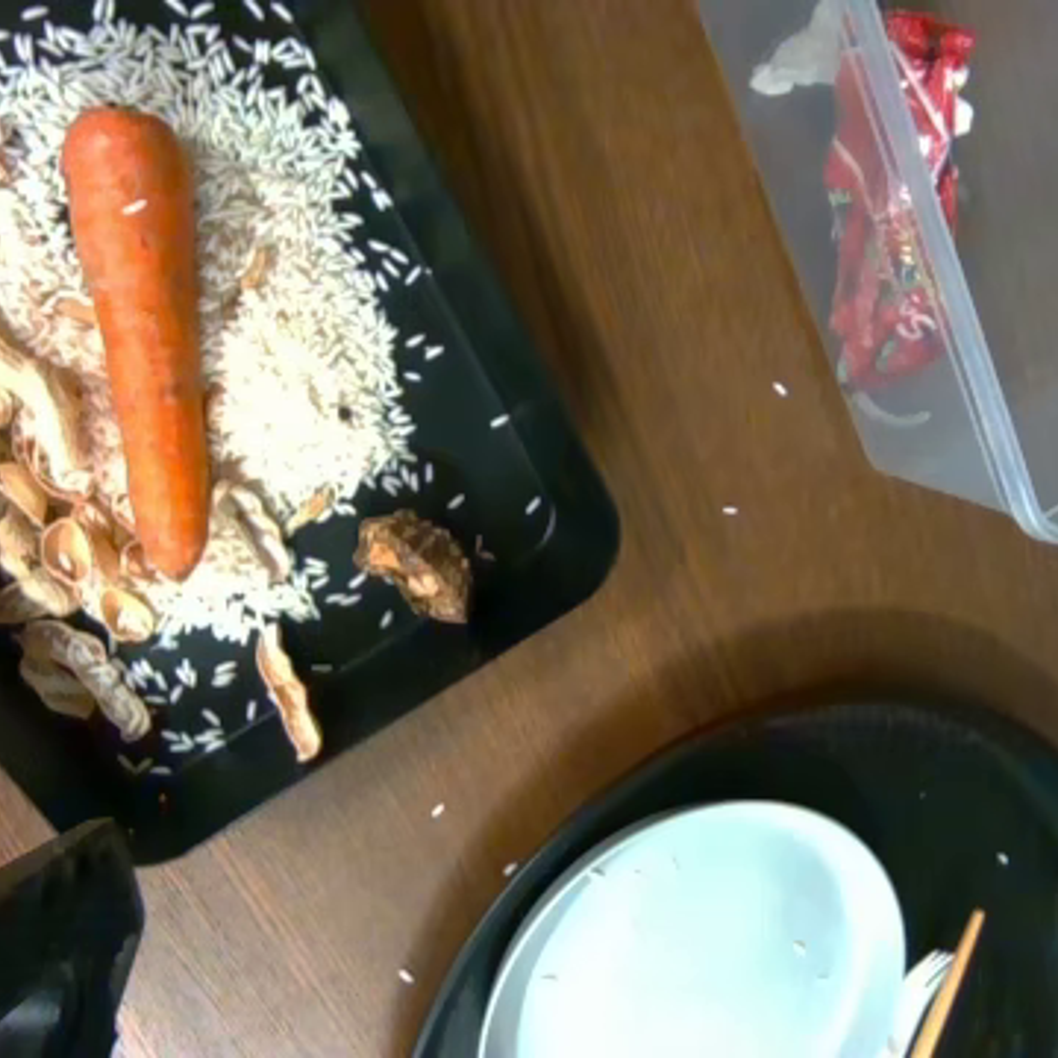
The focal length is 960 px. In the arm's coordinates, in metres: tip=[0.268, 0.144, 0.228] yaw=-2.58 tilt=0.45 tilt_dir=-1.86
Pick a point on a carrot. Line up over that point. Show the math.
Carrot: pixel (124, 160)
Spot straight below the gripper: (358, 520)
Offset right in the picture ≈ -0.061 m
Offset up in the picture ≈ 0.102 m
Picture right, in the arm's axes = (cos(yaw), sin(yaw)) = (cos(-2.58), sin(-2.58)) = (-0.846, -0.533)
Picture up, in the arm's axes = (-sin(yaw), cos(yaw)) = (0.533, -0.846)
Move = offset right × picture right + offset up × picture up = -0.061 × (-0.846, -0.533) + 0.102 × (0.533, -0.846) = (0.106, -0.054) m
Target = tip + move = (0.268, 0.144) + (0.106, -0.054) = (0.374, 0.090) m
Length of the move = √(0.106² + (-0.054)²) = 0.119 m
Lined up to begin with (within 0.02 m)? 0.119 ≥ 0.02, so no
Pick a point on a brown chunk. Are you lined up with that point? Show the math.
Brown chunk: pixel (412, 556)
Spot straight below the gripper: (358, 520)
Offset right in the picture ≈ 0.015 m
Offset up in the picture ≈ -0.010 m
Picture right, in the arm's axes = (cos(yaw), sin(yaw)) = (cos(-2.58), sin(-2.58)) = (-0.846, -0.533)
Picture up, in the arm's axes = (-sin(yaw), cos(yaw)) = (0.533, -0.846)
Move = offset right × picture right + offset up × picture up = 0.015 × (-0.846, -0.533) + (-0.010) × (0.533, -0.846) = (-0.018, 0.000) m
Target = tip + move = (0.268, 0.144) + (-0.018, 0.000) = (0.250, 0.144) m
Length of the move = √((-0.018)² + 0.000²) = 0.018 m
Lined up (within 0.02 m)? 0.018 < 0.02, so yes
